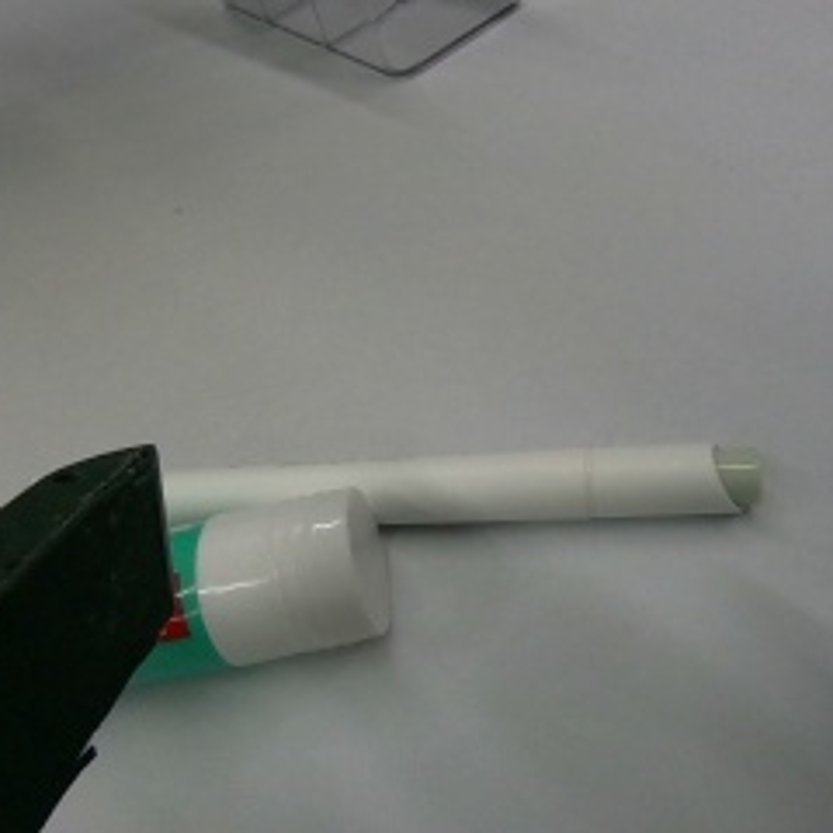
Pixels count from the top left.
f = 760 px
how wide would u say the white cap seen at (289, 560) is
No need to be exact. It measures about 3 centimeters.
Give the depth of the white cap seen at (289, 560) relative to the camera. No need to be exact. About 12 centimeters from the camera.
